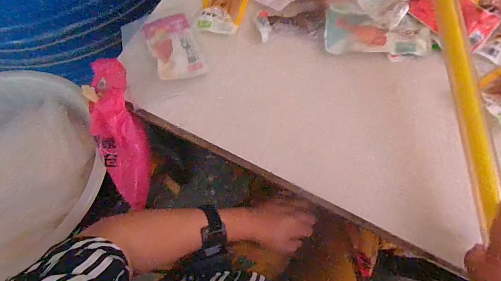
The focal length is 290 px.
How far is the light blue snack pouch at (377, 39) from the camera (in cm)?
47.8
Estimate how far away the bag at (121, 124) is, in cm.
48.0
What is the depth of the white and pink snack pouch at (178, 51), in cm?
50.0
